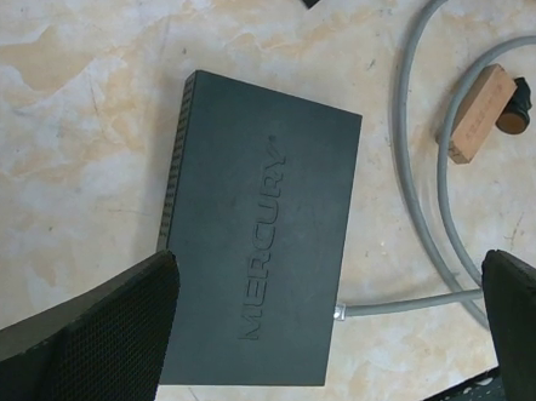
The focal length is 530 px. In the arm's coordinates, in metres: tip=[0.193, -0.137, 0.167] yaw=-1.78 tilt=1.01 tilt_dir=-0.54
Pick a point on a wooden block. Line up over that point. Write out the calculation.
Wooden block: pixel (488, 96)
Where the gripper would land: (209, 247)
Error right in the image ≈ 0.199 m
Error up in the image ≈ 0.104 m
Image right, in the arm's axes = (cos(yaw), sin(yaw)) = (cos(-1.78), sin(-1.78)) = (-0.208, -0.978)
Image up, in the arm's axes = (-sin(yaw), cos(yaw)) = (0.978, -0.208)
Move = error right × image right + error up × image up = 0.199 × (-0.208, -0.978) + 0.104 × (0.978, -0.208) = (0.060, -0.216) m
Goal = tip + move = (0.193, -0.137) + (0.060, -0.216) = (0.253, -0.353) m
Distance to move = √(0.060² + (-0.216)²) = 0.224 m
Lined up before the move (within 0.02 m)? 0.224 ≥ 0.02, so no
